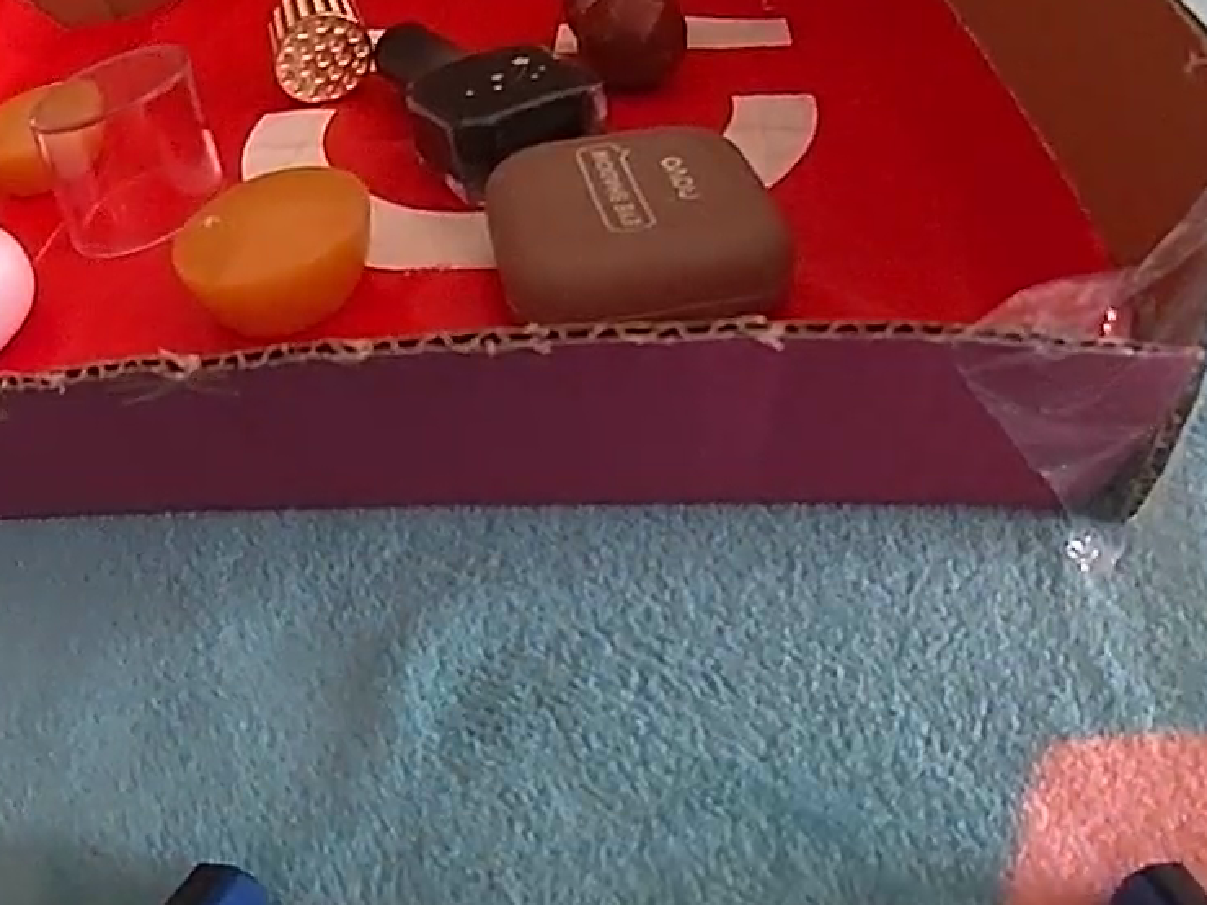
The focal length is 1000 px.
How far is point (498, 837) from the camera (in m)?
0.115
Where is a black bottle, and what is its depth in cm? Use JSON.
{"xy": [491, 101], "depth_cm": 17.8}
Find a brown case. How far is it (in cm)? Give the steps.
Pixel: (627, 220)
Edge pixels: (491, 234), (783, 218)
Apparent size = √((783 - 491)² + (234 - 218)²) = 292 px
Physical size ≈ 4.8 cm
Depth = focal length × physical size / apparent size = 1000 × 4.8 / 292 = 16.4 cm
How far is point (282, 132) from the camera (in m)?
0.212
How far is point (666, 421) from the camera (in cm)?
11.9
